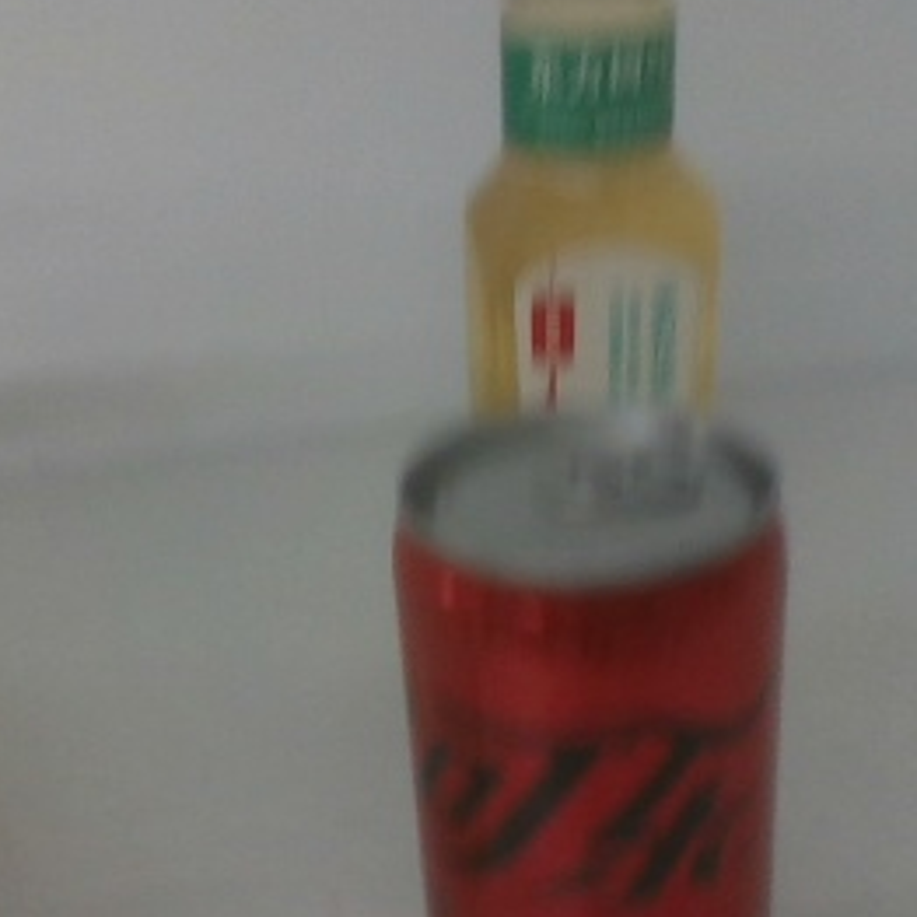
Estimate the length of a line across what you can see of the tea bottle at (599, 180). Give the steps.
True size ≈ 5.2 cm
Edges: (484, 180), (705, 180)
Apparent size = 705 - 484 = 221 px
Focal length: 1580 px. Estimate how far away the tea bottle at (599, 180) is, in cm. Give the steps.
Depth = focal length · true size / apparent size = 1580 · 5.2 / 221 = 37.2 cm
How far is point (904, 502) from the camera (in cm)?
52.1
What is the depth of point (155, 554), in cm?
51.9
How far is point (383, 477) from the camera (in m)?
0.559
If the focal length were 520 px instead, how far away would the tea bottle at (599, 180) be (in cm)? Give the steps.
Depth = focal length · true size / apparent size = 520 · 5.2 / 221 = 12.2 cm
